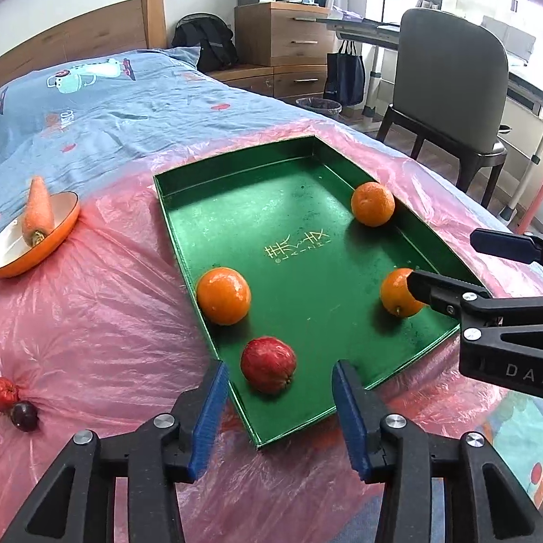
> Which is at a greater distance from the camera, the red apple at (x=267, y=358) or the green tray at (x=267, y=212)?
the green tray
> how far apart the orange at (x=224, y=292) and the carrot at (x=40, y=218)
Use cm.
28.3 centimeters
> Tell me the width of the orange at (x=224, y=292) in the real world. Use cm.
3.7 centimeters
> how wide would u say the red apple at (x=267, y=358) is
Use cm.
3.4 centimeters
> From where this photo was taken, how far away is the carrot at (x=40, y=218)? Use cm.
25.0 centimeters
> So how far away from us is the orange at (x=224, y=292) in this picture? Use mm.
189 millimeters
